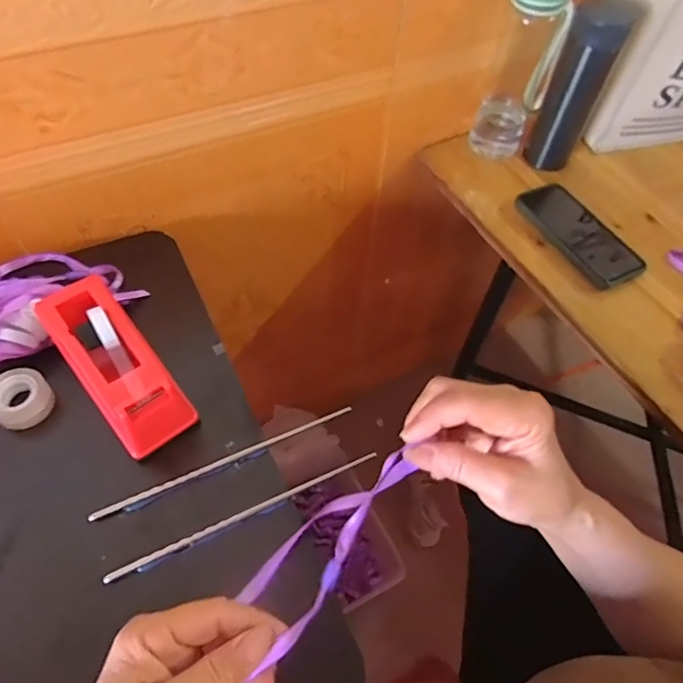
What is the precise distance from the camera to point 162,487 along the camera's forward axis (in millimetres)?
412

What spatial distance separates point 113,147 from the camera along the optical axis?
0.52 meters

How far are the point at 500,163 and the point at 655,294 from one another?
26.9cm

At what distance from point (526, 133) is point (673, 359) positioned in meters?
0.37

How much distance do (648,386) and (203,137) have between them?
0.54 meters

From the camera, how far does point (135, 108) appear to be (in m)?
0.49

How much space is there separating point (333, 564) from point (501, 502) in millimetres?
105

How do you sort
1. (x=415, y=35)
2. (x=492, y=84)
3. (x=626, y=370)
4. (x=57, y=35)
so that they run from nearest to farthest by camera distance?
(x=57, y=35) < (x=626, y=370) < (x=415, y=35) < (x=492, y=84)

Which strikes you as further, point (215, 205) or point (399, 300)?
point (399, 300)

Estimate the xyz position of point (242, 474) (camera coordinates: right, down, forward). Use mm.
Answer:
(-82, 110, 419)

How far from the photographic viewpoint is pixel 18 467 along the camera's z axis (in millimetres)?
453

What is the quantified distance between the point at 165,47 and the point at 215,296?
0.39m

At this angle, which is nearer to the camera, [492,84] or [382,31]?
[382,31]

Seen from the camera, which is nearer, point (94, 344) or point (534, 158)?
point (94, 344)

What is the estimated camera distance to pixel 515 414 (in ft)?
0.98

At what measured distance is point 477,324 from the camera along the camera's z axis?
114.3 cm

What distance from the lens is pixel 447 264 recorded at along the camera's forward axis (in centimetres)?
115.8

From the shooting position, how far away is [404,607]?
44.23 inches

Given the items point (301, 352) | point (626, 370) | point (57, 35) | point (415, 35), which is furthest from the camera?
point (301, 352)

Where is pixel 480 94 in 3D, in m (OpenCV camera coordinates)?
(0.195, -0.346, 0.716)

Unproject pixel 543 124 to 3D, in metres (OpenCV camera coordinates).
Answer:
(0.273, -0.294, 0.689)

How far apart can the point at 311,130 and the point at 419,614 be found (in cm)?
101.5

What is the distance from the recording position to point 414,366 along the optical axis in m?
1.29
